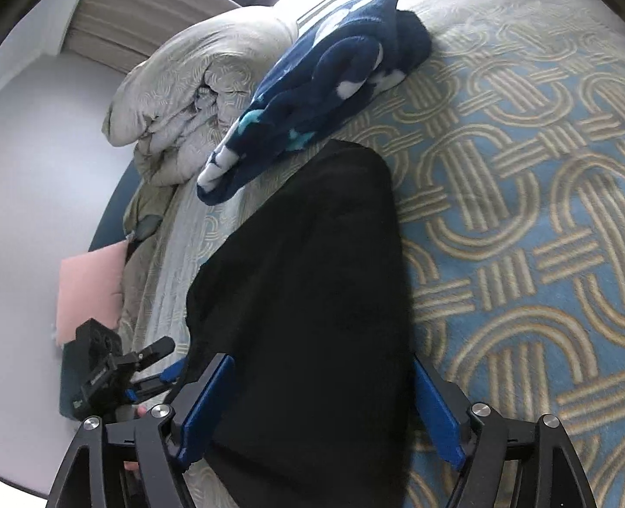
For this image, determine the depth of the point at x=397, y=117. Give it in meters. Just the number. 0.185
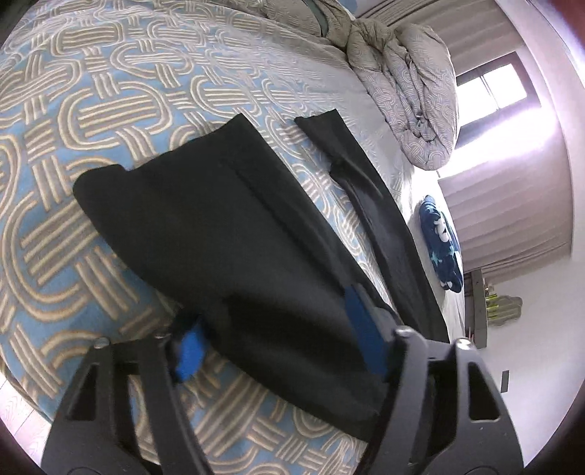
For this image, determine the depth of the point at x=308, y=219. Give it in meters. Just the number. 0.174
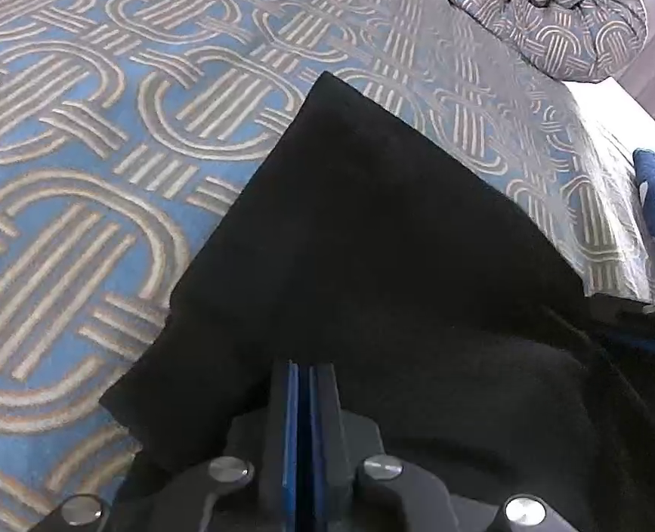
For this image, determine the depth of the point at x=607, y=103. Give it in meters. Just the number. 0.712
